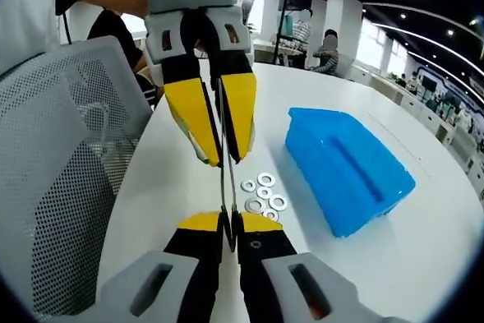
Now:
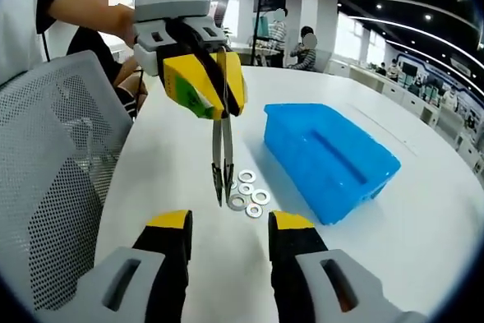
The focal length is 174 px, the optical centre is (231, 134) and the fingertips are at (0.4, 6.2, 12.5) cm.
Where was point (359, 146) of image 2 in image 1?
[378, 160]
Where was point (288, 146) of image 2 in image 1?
[309, 153]
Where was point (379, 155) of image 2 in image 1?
[395, 172]
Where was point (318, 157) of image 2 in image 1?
[338, 167]
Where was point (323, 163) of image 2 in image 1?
[345, 175]
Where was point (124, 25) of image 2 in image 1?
[143, 9]
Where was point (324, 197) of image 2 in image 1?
[339, 209]
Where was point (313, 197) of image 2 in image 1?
[330, 208]
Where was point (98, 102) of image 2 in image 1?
[117, 87]
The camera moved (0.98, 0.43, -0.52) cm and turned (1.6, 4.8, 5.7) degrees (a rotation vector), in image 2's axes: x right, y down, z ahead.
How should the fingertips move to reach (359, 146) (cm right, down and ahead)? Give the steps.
Same point in image 1: (378, 160)
Lens distortion: too large to triangulate
Depth ≈ 19.1 cm
Right of the camera ≈ 17.5 cm
Down from the camera ≈ 1.7 cm
Offset = (right, down, depth) - fingertips = (17.5, 1.7, 19.1) - (0.4, 6.2, 12.5) = (17.1, -4.5, 6.6) cm
Is that point where the fingertips would close? no
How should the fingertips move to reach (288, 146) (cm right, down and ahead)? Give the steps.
Same point in image 1: (309, 153)
Lens distortion: small
Without the rotation = (309, 153) rotated by (-1.6, -4.8, -5.7) degrees = (294, 150)
Disparity in x = 294 - 288 = 6 px, too small to triangulate
Depth ≈ 18.6 cm
Right of the camera ≈ 6.3 cm
Down from the camera ≈ 1.4 cm
Offset = (right, down, depth) - fingertips = (6.3, 1.4, 18.6) - (0.4, 6.2, 12.5) = (5.9, -4.8, 6.1) cm
Is that point where the fingertips would close? no
